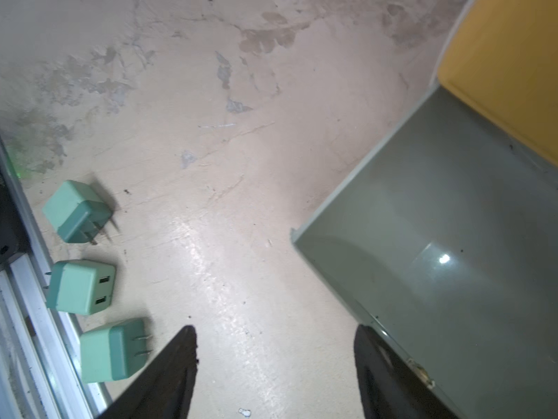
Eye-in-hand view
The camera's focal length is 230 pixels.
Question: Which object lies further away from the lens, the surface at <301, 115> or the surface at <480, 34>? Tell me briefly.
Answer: the surface at <301, 115>

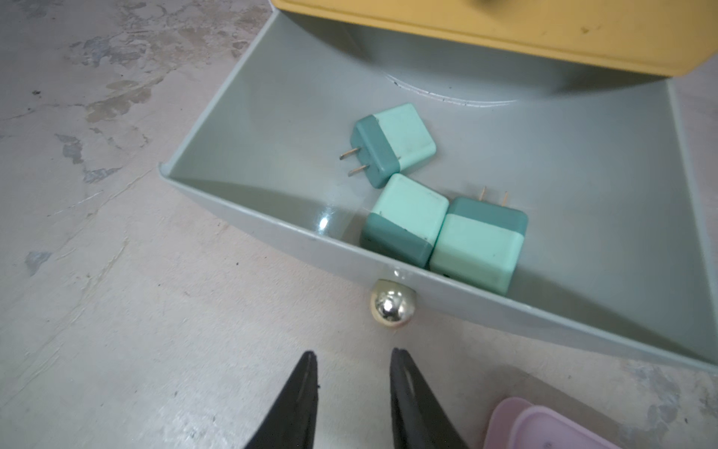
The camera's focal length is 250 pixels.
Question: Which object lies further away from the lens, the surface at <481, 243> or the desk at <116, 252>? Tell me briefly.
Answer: the desk at <116, 252>

